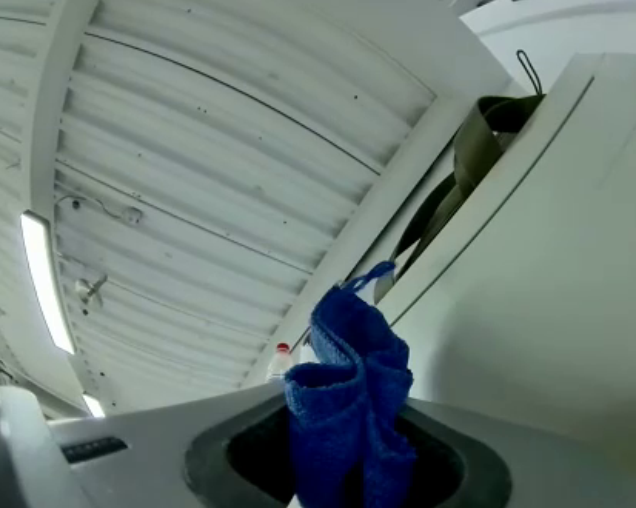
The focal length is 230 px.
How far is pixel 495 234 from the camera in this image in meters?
0.121

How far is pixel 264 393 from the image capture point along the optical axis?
0.081 m

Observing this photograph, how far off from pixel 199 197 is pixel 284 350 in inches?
40.11

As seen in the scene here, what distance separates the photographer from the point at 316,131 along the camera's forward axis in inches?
42.24

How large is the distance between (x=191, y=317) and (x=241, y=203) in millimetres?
1004

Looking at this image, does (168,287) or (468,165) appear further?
(168,287)

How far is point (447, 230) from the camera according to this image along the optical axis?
16.2 cm

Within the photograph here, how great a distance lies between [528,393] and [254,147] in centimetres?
125.9

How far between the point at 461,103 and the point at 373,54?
458 mm

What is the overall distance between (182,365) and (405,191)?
7.787 feet

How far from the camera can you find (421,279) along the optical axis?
16.8 centimetres

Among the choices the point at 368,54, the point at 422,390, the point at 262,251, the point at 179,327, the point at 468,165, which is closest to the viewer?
the point at 422,390

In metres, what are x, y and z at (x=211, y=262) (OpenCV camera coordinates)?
(-0.663, 0.047, 1.421)

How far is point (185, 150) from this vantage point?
1.087 meters

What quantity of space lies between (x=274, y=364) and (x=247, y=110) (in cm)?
108.1

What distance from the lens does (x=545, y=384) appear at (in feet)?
0.205

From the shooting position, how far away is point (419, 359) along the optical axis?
13.6cm

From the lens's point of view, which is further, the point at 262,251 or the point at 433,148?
the point at 262,251

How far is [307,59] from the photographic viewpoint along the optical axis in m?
0.899

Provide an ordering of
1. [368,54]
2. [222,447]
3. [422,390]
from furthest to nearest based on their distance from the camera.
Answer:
[368,54] > [422,390] > [222,447]

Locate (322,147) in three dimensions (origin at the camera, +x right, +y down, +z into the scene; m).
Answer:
(0.013, -0.530, 1.113)

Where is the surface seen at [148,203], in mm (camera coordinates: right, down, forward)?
(-967, -292, 1207)

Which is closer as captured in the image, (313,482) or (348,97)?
(313,482)
